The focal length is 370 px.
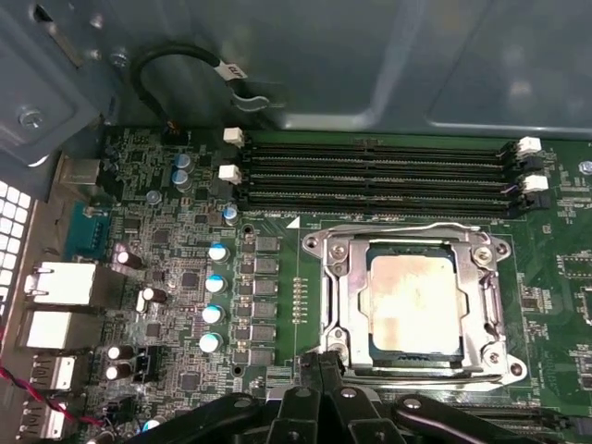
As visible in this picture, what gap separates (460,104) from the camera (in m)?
0.177

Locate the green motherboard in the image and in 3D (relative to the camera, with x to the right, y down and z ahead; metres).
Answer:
(277, 277), at (-0.008, 0.025, 0.177)

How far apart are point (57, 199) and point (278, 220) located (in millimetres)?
101

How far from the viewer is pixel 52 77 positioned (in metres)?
0.122

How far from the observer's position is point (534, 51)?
0.468 ft

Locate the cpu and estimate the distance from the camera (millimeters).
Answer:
(413, 303), 166 millimeters

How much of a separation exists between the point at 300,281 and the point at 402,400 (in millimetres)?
77

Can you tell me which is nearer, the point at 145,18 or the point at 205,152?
the point at 145,18

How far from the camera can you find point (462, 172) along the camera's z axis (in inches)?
7.43

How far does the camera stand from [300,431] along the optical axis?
0.087m

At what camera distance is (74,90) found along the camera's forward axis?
0.131 metres

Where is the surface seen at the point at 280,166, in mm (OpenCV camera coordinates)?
(-7, -31, 191)

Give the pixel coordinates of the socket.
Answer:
[496, 305]

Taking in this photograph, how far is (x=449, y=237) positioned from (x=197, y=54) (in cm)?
14.0

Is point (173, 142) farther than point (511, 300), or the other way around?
point (173, 142)

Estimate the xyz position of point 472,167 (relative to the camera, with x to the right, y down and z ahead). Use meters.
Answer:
(0.093, -0.030, 0.190)

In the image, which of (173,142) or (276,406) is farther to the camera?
(173,142)

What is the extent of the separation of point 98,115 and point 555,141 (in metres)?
0.229

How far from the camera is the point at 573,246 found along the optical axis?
0.182 meters

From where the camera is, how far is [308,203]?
185 mm
